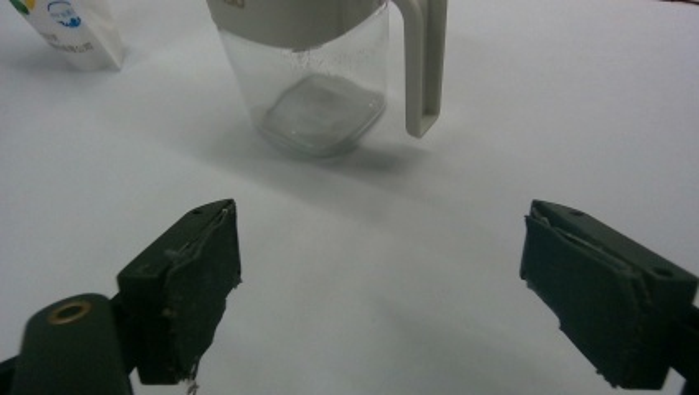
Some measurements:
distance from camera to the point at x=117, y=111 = 24.3 centimeters
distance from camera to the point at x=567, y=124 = 20.4 centimeters
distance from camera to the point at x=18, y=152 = 22.6 centimeters
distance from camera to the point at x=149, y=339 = 6.6 centimeters
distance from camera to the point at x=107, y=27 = 26.2 centimeters
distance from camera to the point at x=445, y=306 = 14.9 centimeters
